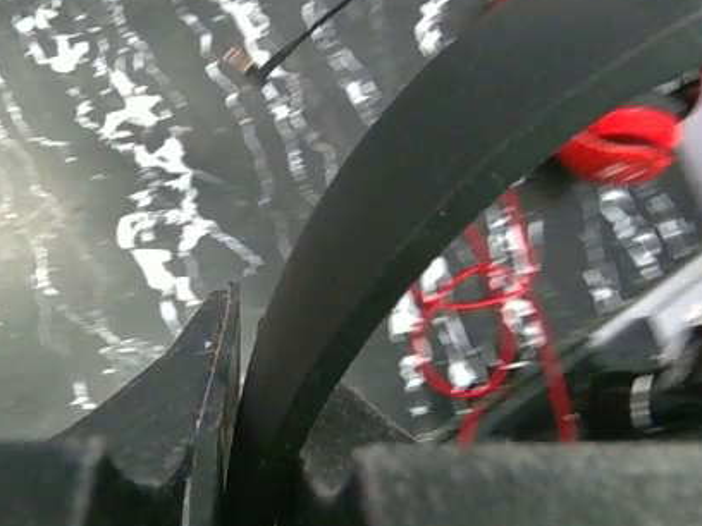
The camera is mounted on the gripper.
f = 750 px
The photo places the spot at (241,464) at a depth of 3.3 inches.
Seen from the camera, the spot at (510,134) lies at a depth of 2.7 inches.
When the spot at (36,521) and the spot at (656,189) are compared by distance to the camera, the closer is the spot at (36,521).
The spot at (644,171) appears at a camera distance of 23.9 inches.
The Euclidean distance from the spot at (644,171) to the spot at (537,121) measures 23.0 inches.
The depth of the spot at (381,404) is 20.0 inches.
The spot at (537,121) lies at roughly 2.6 inches from the camera.
